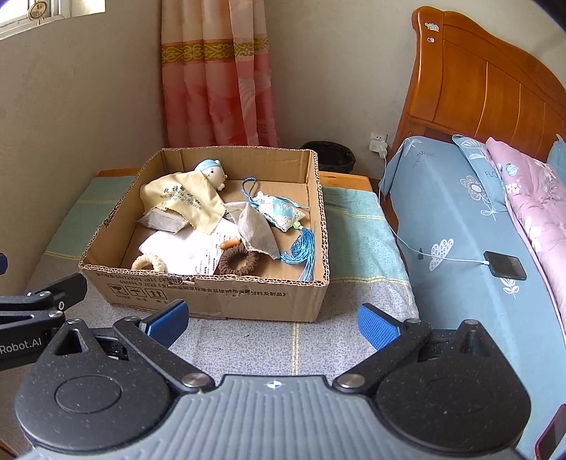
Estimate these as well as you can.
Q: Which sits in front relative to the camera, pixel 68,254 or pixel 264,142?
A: It's pixel 68,254.
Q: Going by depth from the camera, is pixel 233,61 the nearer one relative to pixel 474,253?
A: No
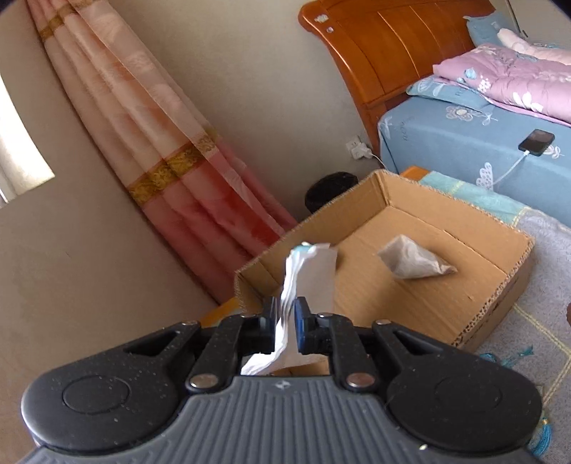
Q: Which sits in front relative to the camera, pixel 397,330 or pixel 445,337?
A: It's pixel 397,330.
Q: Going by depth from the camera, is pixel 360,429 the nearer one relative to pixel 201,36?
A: Yes
